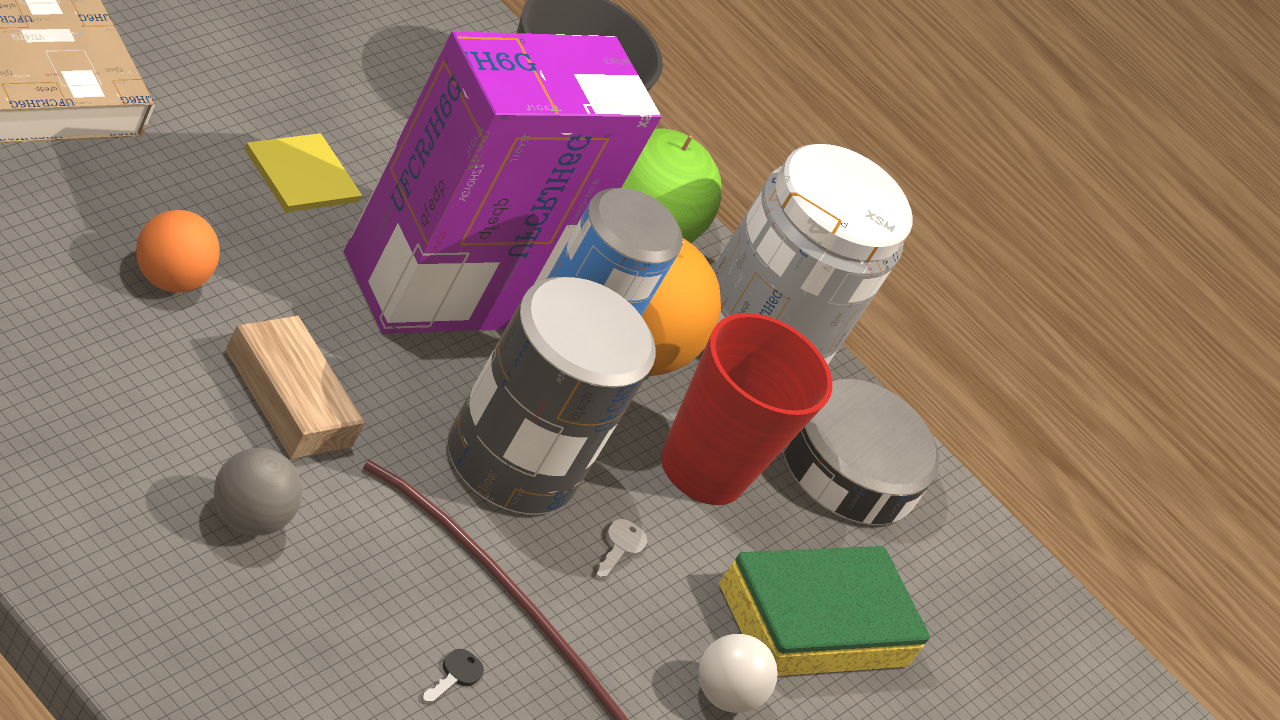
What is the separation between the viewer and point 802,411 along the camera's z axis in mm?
1521

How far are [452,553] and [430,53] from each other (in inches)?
15.53

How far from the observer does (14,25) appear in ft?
5.147

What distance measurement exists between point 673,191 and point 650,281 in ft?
0.557

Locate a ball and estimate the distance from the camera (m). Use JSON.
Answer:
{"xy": [737, 673], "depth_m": 1.450}

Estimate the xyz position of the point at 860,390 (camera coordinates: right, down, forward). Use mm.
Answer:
(124, 17, 1640)

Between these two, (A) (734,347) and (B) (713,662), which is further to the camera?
(A) (734,347)

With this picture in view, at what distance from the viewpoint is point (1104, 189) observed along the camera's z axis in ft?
11.619

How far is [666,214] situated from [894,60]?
2.075 m

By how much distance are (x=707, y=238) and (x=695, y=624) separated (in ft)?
1.011

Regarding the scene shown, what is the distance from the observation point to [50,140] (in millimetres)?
1557

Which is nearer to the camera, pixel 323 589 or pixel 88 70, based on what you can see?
pixel 323 589

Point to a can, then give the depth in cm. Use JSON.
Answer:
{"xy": [550, 395], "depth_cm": 144.9}

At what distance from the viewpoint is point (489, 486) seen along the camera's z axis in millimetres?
1497

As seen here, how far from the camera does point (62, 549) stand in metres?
1.370

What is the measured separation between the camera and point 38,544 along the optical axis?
1.366 metres

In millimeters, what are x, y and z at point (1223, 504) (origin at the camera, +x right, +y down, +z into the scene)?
(644, 160, 3209)

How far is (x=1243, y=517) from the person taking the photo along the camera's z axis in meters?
3.208

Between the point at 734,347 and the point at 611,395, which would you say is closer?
the point at 611,395
